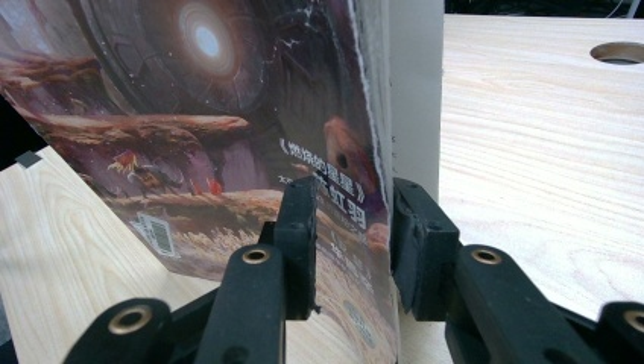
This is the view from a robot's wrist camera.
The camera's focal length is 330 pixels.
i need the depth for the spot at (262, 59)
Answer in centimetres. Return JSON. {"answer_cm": 8.1}
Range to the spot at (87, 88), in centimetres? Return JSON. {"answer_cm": 11.6}
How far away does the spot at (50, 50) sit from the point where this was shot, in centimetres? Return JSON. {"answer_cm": 10.3}
